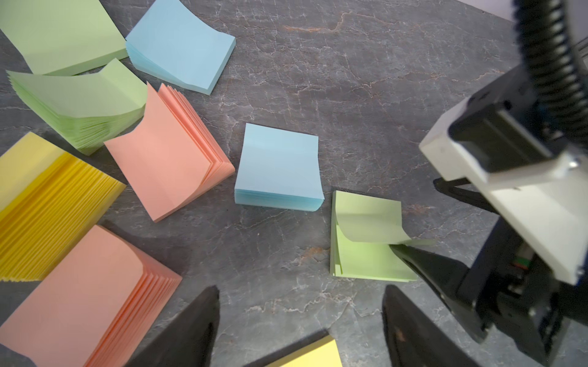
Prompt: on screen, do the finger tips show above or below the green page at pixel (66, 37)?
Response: below

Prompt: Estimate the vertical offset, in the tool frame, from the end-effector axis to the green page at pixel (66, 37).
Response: up by 0.113 m

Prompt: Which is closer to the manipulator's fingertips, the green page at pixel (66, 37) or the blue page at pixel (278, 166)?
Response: blue page

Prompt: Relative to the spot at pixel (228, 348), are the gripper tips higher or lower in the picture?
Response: higher

